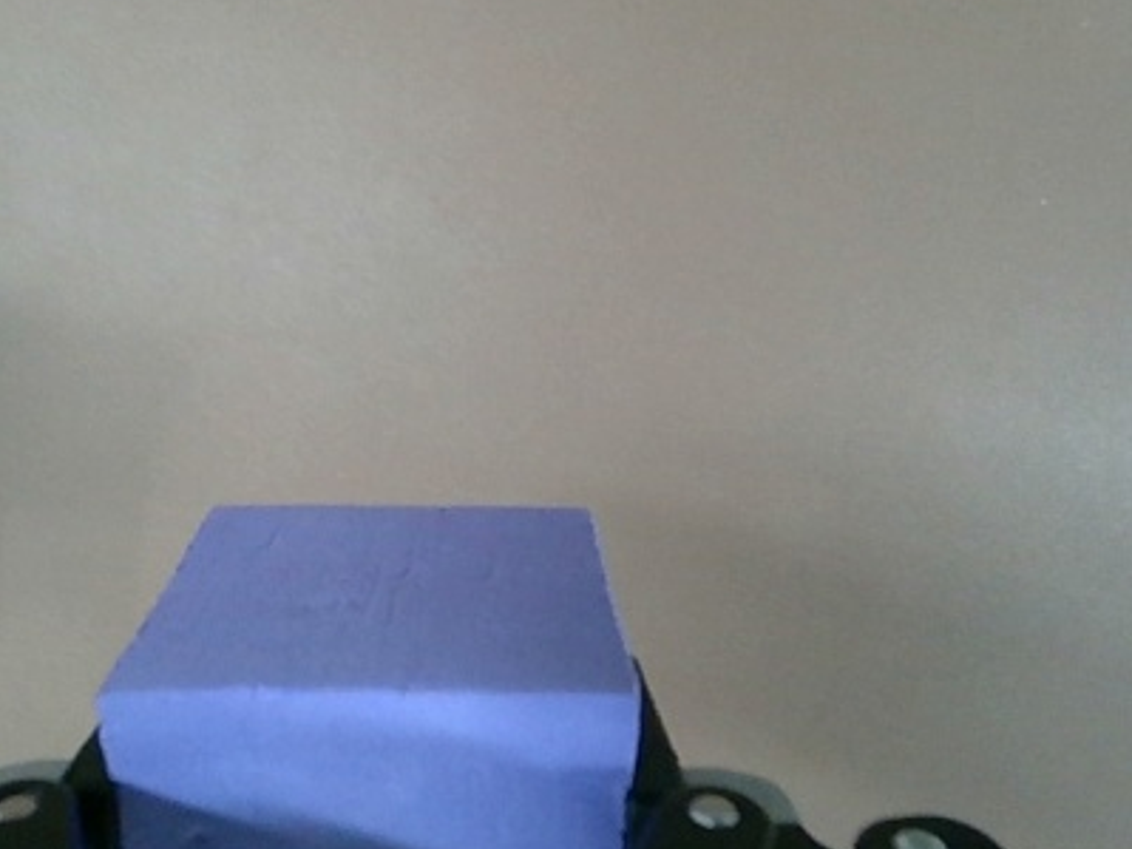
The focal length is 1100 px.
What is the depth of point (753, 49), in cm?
41.6
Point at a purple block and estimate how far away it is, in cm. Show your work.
Location: (373, 708)
Edges: (106, 753), (634, 753)
Apparent size = 634 - 106 = 528 px
True size: about 5.8 cm
Distance = focal length * true size / apparent size = 1100 * 5.8 / 528 = 12.1 cm
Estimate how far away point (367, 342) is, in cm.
42.8
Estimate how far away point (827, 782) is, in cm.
41.2
